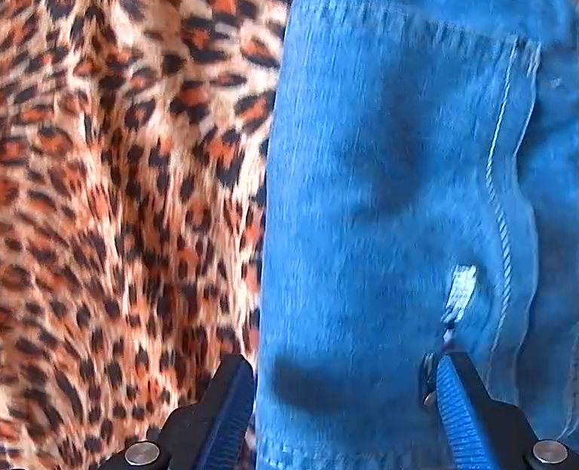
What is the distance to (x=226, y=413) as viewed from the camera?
0.096 m

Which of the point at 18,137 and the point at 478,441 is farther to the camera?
the point at 18,137

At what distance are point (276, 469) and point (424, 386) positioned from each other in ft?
0.193

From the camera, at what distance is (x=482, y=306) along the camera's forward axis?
153 mm

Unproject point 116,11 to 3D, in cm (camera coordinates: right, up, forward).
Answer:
(-6.9, 8.5, 15.6)

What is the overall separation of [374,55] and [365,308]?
0.083m

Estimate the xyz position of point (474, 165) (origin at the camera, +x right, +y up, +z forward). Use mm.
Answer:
(67, 26, 158)

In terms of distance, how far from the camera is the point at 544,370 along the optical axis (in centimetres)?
17.0

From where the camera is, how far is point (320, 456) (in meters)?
0.142

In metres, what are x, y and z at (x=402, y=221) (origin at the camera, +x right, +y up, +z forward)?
(0.037, 0.004, 0.150)

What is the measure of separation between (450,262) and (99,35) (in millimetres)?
153

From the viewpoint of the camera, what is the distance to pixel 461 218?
155 mm

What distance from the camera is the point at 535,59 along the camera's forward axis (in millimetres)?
157

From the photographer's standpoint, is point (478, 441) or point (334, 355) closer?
point (478, 441)

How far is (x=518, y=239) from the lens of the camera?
15.5cm

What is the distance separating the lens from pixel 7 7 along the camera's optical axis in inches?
5.52

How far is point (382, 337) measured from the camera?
0.146m

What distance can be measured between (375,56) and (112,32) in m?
0.098

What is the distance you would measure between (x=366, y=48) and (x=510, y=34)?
64 mm

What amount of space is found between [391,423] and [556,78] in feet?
0.499
